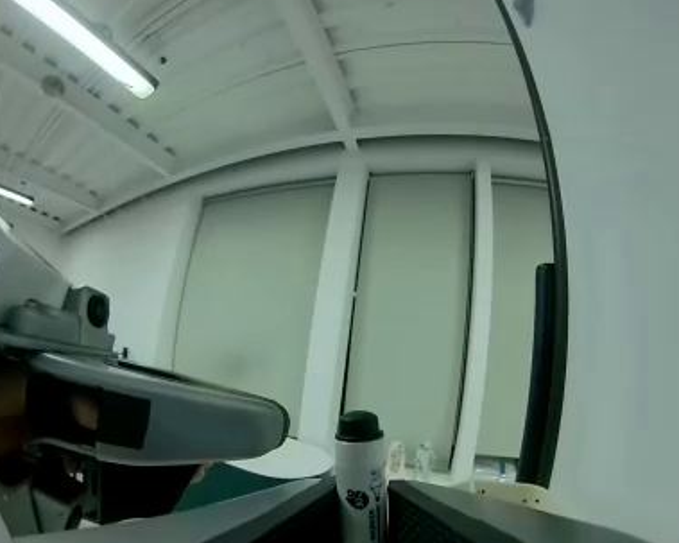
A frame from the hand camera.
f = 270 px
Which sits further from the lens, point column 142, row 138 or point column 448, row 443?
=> Point column 142, row 138.
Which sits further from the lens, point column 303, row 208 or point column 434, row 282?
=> Point column 303, row 208.
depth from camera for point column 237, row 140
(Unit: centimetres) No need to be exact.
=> 240 cm.
